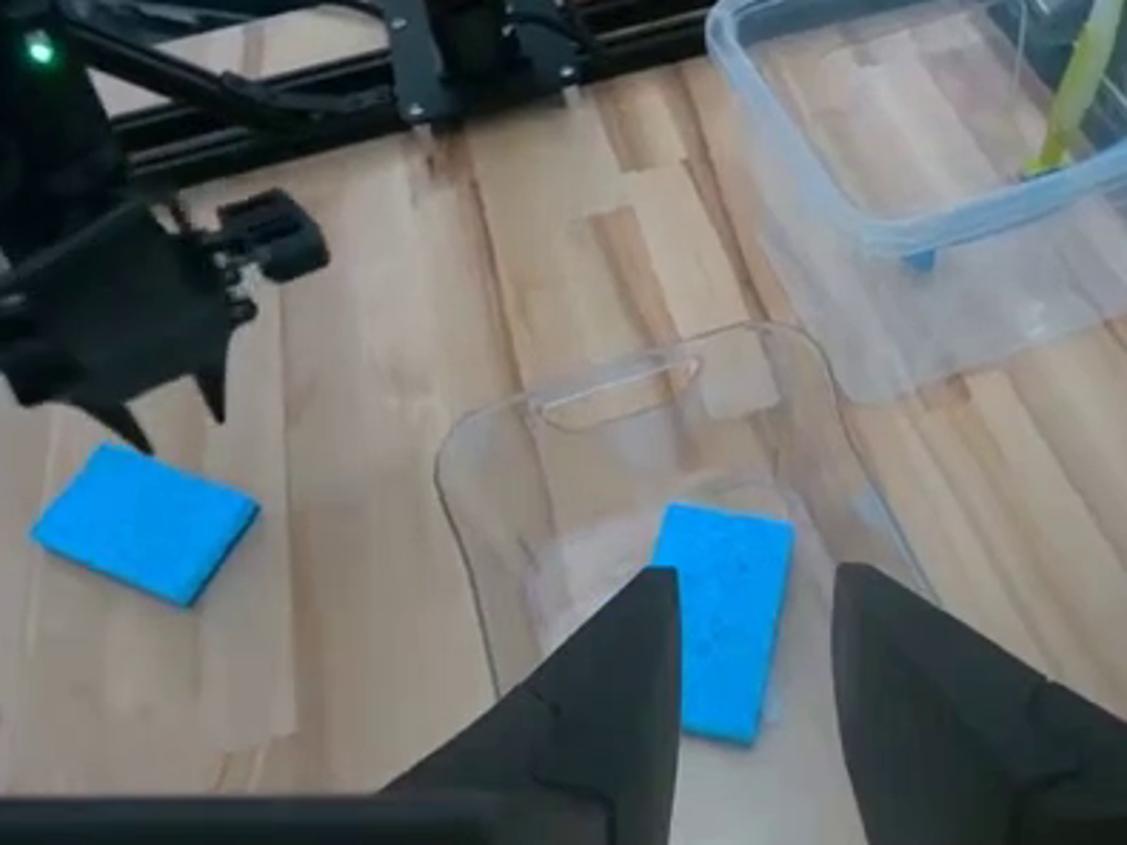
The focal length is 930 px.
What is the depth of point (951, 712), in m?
0.07
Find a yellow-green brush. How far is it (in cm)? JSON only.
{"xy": [1085, 72], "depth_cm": 52.8}
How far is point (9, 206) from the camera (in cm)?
33.5
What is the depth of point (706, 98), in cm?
64.3
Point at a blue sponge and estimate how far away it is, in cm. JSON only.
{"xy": [141, 520], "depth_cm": 48.1}
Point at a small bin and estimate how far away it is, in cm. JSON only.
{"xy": [697, 423], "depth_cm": 49.6}
